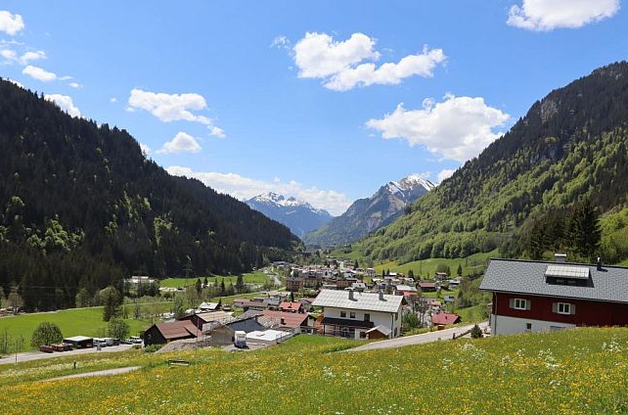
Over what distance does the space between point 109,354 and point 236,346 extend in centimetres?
2146

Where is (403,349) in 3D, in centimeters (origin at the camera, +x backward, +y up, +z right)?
(-3600, -1182, 742)

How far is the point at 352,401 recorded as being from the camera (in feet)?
57.6

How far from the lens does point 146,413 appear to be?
1920cm

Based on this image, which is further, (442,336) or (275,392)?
(442,336)

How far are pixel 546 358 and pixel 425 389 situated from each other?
30.3 ft

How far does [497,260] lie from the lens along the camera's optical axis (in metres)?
57.2

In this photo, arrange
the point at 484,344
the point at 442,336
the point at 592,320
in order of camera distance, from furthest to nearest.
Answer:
the point at 442,336 → the point at 592,320 → the point at 484,344

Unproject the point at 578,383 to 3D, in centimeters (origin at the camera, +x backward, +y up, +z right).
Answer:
(-1696, -692, 1041)

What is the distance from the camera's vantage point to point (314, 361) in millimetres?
31773

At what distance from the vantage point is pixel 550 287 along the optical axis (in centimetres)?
5047

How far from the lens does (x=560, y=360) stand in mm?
22919

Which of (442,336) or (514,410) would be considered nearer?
(514,410)

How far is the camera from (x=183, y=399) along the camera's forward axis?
70.4ft

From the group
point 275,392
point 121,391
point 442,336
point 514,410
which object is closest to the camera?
point 514,410

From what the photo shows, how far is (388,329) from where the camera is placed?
78.4 meters

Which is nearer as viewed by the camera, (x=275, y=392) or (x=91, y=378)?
(x=275, y=392)

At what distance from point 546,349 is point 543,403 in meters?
14.3

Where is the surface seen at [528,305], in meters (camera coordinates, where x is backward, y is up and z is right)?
(-51.46, -11.69, 25.45)

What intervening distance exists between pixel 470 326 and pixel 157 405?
207ft

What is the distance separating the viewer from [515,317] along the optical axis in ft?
170

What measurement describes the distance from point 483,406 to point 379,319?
6510 cm

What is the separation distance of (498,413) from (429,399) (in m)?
3.03
